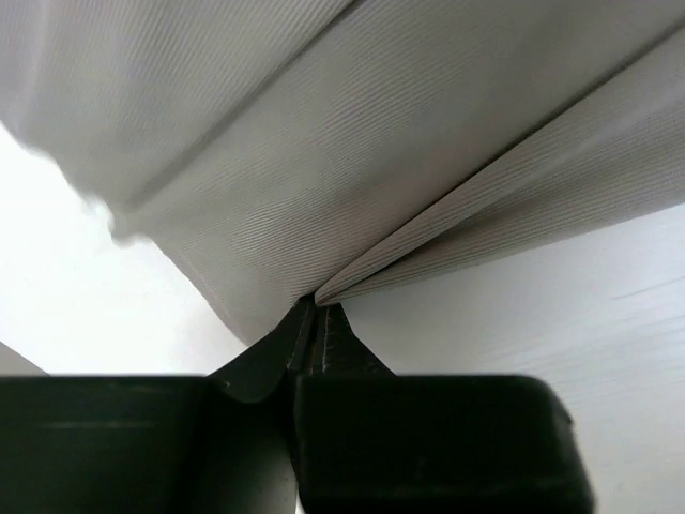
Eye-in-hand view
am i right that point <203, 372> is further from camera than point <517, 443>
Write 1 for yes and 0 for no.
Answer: 1
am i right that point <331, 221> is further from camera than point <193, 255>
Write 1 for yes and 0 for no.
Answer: 0
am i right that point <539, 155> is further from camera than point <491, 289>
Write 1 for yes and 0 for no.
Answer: 0
